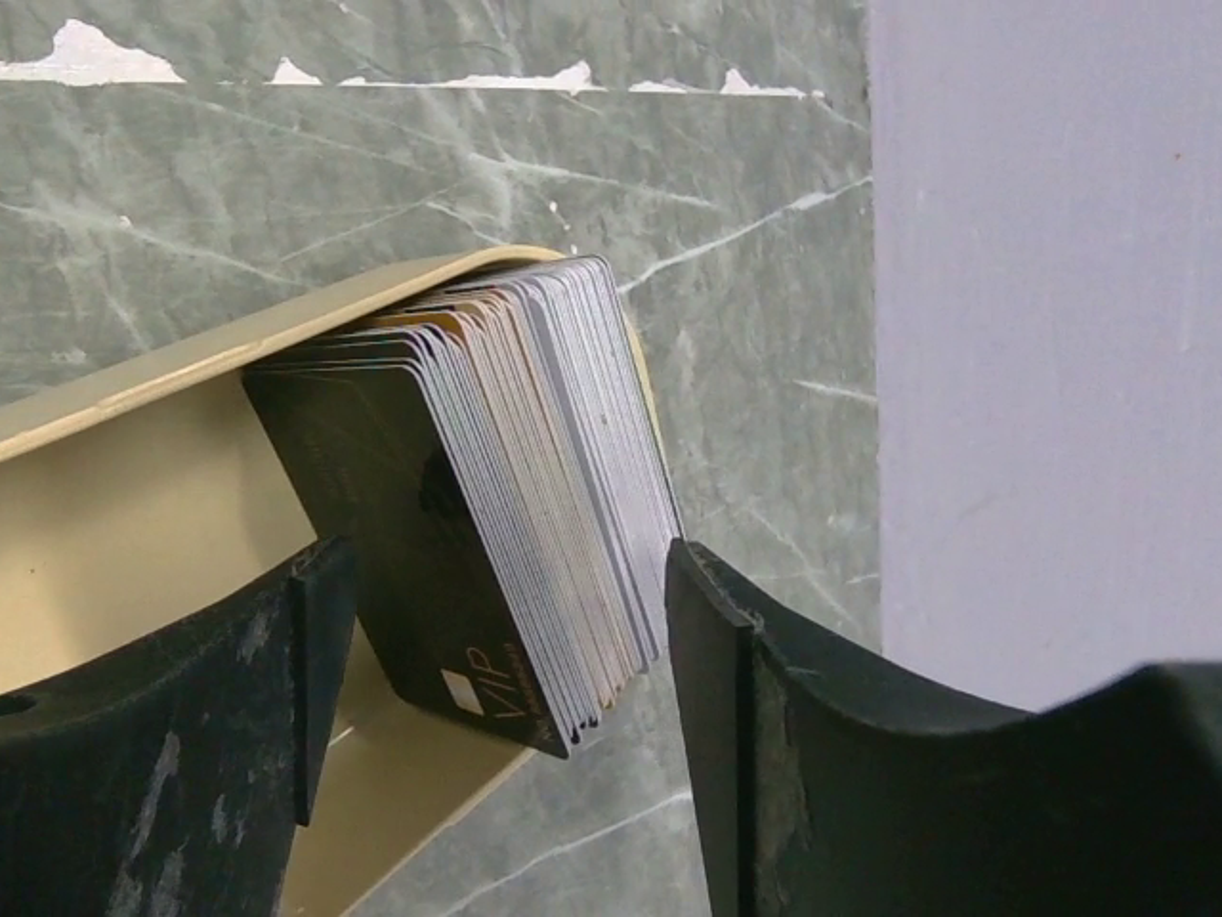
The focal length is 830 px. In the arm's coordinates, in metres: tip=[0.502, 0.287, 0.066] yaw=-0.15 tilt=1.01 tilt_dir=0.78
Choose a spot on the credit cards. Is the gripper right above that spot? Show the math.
Credit cards: pixel (558, 478)
Going straight down, the gripper lands at: (508, 558)
Gap right in the image ≈ 0.009 m
Gap up in the image ≈ 0.014 m
Image right, in the arm's axes = (cos(yaw), sin(yaw)) = (cos(-0.15), sin(-0.15)) = (0.989, -0.149)
Image up, in the arm's axes = (-sin(yaw), cos(yaw)) = (0.149, 0.989)
Move = gap right × image right + gap up × image up = 0.009 × (0.989, -0.149) + 0.014 × (0.149, 0.989) = (0.011, 0.013) m
New position = tip + move = (0.502, 0.287) + (0.011, 0.013) = (0.513, 0.300) m
Length of the move = √(0.011² + 0.013²) = 0.017 m
Lined up (within 0.02 m)? 0.017 < 0.02, so yes
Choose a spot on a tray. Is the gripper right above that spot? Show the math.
Tray: pixel (0, 554)
Going straight down, the gripper lands at: (508, 558)
Gap right in the image ≈ -0.068 m
Gap up in the image ≈ 0.003 m
Image right, in the arm's axes = (cos(yaw), sin(yaw)) = (cos(-0.15), sin(-0.15)) = (0.989, -0.149)
Image up, in the arm's axes = (-sin(yaw), cos(yaw)) = (0.149, 0.989)
Move = gap right × image right + gap up × image up = -0.068 × (0.989, -0.149) + 0.003 × (0.149, 0.989) = (-0.067, 0.013) m
New position = tip + move = (0.502, 0.287) + (-0.067, 0.013) = (0.435, 0.300) m
Length of the move = √((-0.067)² + 0.013²) = 0.068 m
Lined up (within 0.02 m)? 0.068 ≥ 0.02, so no
